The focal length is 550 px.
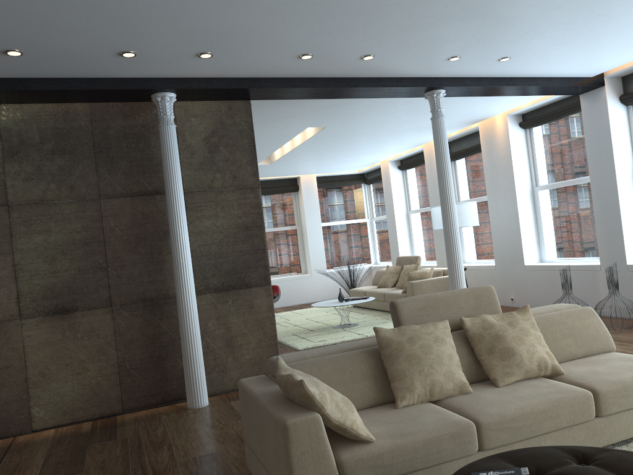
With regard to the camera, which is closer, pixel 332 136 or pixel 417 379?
pixel 417 379

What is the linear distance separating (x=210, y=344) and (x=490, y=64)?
4015 millimetres

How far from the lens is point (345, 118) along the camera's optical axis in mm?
7388

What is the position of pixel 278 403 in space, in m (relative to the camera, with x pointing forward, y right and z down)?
(2.73, -0.19, 0.83)

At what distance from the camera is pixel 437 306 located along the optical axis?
356 cm

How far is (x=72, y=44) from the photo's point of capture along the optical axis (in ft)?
13.0

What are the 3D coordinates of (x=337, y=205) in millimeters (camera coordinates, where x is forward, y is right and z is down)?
(13662, 531, -793)

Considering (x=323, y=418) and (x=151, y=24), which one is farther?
(x=151, y=24)

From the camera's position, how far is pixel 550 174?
822cm

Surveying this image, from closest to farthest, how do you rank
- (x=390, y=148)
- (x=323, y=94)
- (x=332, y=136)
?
(x=323, y=94), (x=332, y=136), (x=390, y=148)

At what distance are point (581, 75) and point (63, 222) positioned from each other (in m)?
5.96

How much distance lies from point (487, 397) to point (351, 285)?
8.89m

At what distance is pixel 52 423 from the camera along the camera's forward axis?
485 cm

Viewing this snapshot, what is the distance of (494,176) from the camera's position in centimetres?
885

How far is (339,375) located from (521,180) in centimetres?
633

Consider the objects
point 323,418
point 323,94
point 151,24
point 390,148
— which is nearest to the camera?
point 323,418

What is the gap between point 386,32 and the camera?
444cm

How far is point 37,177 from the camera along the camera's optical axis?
4.91 m

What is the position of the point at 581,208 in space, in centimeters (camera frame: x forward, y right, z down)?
(770, 372, -40)

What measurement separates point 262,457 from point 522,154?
23.0 feet

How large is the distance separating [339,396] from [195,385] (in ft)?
8.63

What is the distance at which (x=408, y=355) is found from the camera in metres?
3.18

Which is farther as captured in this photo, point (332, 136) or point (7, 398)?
point (332, 136)
